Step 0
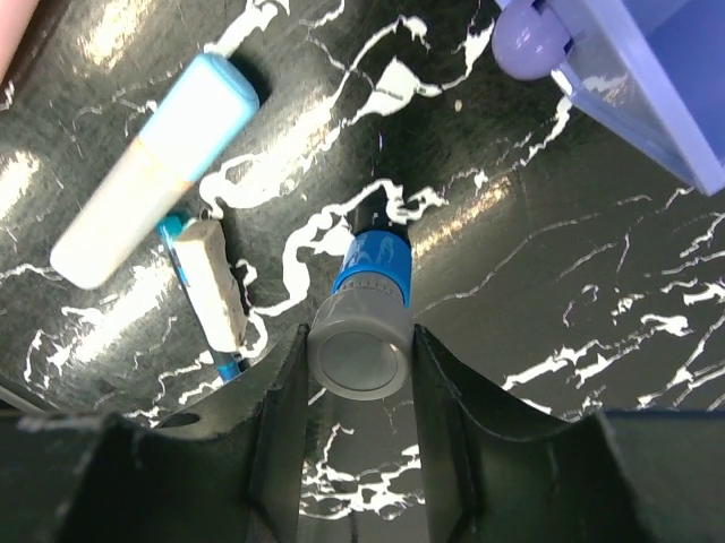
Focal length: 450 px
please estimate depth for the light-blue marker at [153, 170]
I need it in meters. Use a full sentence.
The camera is separated from the light-blue marker at [153, 170] by 0.154 m.

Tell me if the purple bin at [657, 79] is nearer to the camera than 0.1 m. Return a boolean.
True

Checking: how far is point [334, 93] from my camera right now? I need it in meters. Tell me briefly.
The z-distance from the camera to point [334, 93] is 0.153 m.

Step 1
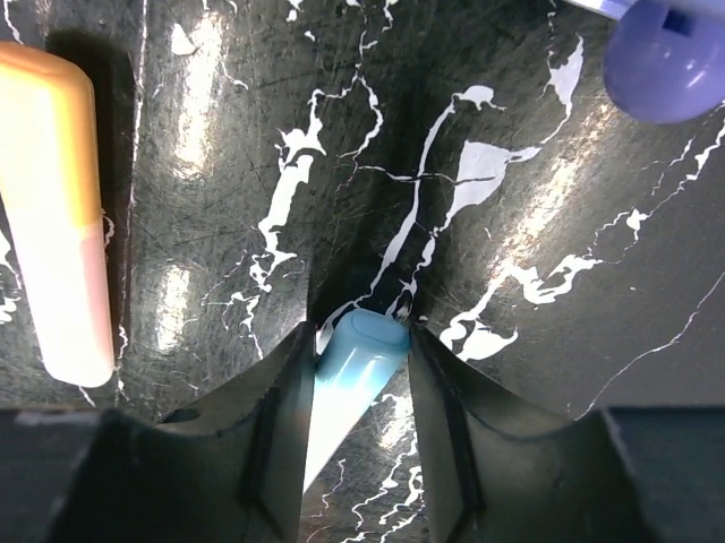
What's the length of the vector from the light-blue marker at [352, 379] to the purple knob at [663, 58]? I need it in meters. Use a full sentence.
The segment joining the light-blue marker at [352, 379] and the purple knob at [663, 58] has a length of 0.110 m.

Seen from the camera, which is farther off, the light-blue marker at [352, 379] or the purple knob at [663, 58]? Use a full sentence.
From the camera's viewpoint, the farther of the light-blue marker at [352, 379] and the purple knob at [663, 58] is the light-blue marker.

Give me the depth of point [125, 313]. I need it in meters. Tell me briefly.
The z-distance from the camera to point [125, 313] is 0.158 m.

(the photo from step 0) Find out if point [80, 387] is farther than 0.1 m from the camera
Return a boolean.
True

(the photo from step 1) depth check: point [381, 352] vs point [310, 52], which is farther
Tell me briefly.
For point [381, 352] versus point [310, 52], the deeper object is point [381, 352].

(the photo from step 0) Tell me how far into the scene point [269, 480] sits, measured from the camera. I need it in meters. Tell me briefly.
Point [269, 480] appears at a camera distance of 0.076 m.

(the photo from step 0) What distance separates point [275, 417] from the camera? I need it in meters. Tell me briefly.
The camera sees point [275, 417] at a depth of 0.082 m.

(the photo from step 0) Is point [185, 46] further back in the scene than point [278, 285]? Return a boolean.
False

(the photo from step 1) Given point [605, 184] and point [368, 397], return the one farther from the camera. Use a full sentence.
Of the two, point [605, 184] and point [368, 397], the farther is point [368, 397].

